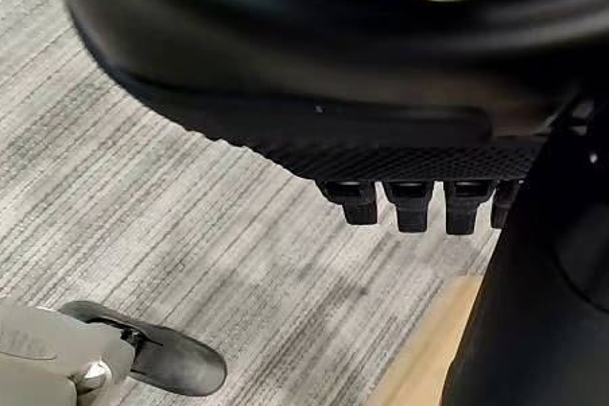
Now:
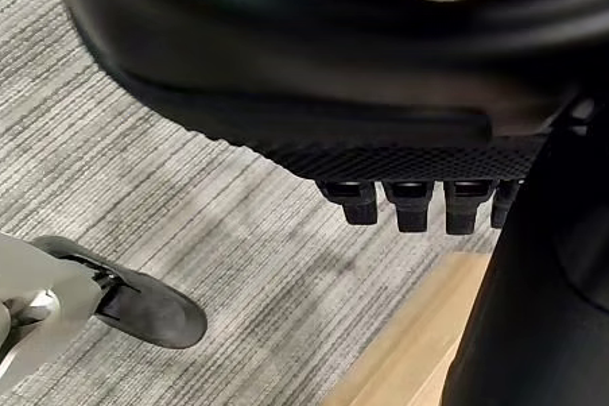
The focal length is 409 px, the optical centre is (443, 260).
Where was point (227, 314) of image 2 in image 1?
[245, 359]
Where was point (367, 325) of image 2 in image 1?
[380, 357]
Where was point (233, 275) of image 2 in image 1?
[249, 321]
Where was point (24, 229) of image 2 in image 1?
[54, 297]
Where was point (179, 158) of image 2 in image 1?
[192, 217]
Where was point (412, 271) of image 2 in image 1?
[420, 299]
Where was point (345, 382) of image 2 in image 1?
out of view
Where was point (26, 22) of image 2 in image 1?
[43, 108]
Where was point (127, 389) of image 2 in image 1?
out of view
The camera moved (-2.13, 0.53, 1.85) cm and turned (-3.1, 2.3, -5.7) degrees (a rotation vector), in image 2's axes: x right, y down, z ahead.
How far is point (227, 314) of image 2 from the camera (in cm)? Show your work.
Match in image 1: (245, 359)
Lens distortion: small
Corrected for the turn = (245, 359) rotated by (3.1, -2.3, 5.7) degrees = (219, 317)
Shift in x = 219 - 227 = -8 px, too small to triangulate
Estimated depth: about 55.2 cm
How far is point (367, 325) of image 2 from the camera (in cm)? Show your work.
Match in image 1: (380, 357)
Lens distortion: small
Corrected for the turn = (380, 357) rotated by (3.1, -2.3, 5.7) degrees = (356, 327)
Shift in x = 356 - 367 = -11 px
Pixels from centre = 356 - 443 = -87 px
Depth = (focal length * move right - pixels from centre * move ahead) / shift = (409 * (-2.13) - (-87) * 1.85) / (-11) = (-871.17 - (-160.95)) / (-11) = -710.22 / (-11) = 64.6 cm
